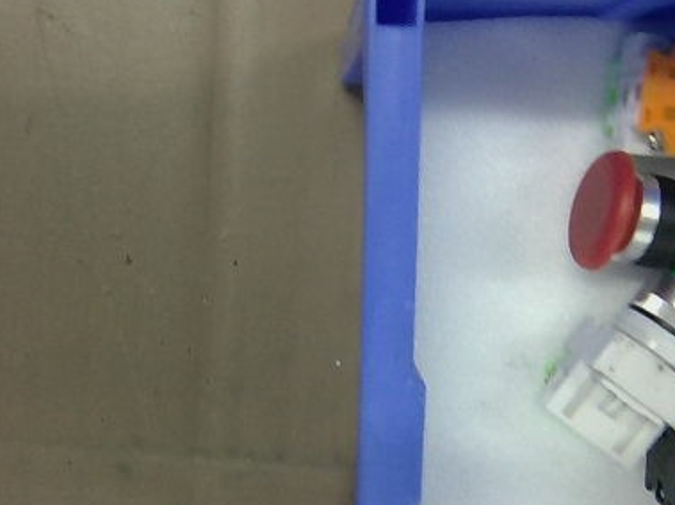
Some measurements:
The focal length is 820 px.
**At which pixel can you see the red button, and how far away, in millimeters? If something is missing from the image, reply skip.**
(613, 210), 269mm

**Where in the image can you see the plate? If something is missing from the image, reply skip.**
skip

